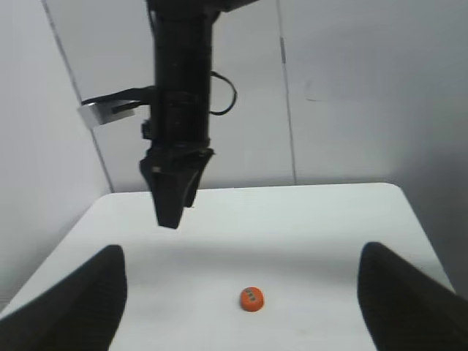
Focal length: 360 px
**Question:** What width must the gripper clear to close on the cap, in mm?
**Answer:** 31 mm

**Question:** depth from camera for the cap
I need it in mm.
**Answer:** 461 mm

